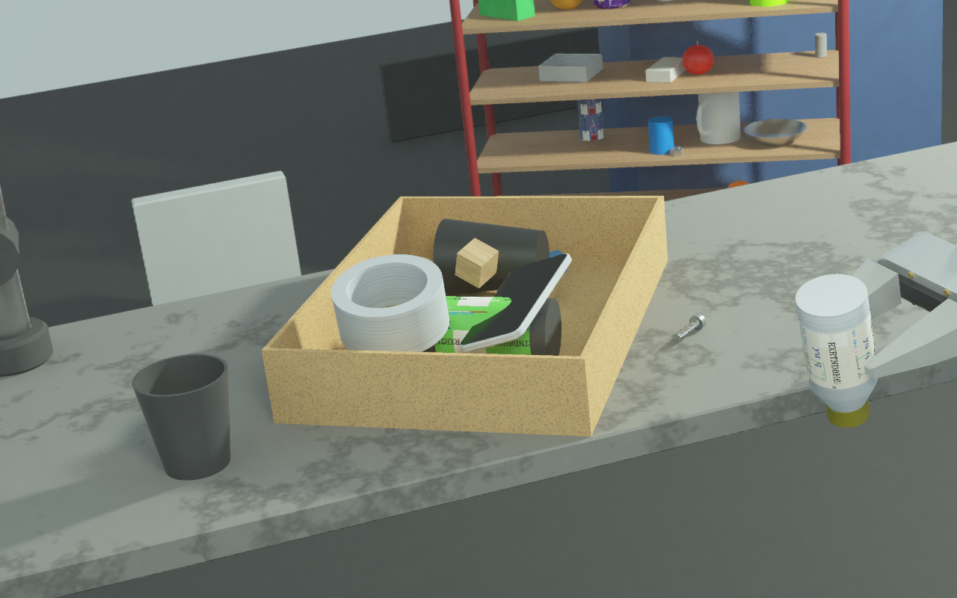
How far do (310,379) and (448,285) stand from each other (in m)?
0.268

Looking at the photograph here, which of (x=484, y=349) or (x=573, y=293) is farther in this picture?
(x=573, y=293)

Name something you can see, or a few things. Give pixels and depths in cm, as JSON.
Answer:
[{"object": "phone", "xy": [523, 303], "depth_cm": 147.2}, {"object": "block", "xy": [476, 262], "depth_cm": 158.6}]

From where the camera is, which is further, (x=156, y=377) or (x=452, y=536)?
(x=452, y=536)

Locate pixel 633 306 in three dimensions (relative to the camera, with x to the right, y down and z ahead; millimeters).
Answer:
(152, 7, 1545)

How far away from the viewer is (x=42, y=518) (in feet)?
4.400

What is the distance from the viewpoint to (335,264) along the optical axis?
382.4cm

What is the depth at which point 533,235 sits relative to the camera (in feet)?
5.356

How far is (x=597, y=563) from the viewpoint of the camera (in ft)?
8.225

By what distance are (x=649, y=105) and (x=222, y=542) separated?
2.408 metres

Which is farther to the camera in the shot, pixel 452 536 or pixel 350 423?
pixel 452 536

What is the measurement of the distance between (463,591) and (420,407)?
3.692 feet

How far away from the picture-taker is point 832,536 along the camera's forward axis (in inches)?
98.81

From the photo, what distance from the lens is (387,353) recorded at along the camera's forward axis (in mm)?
1396

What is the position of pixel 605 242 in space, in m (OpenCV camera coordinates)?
(0.139, -0.062, 1.729)

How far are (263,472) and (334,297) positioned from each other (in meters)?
0.180

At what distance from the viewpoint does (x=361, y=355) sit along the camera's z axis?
140.4 centimetres

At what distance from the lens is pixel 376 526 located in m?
2.682
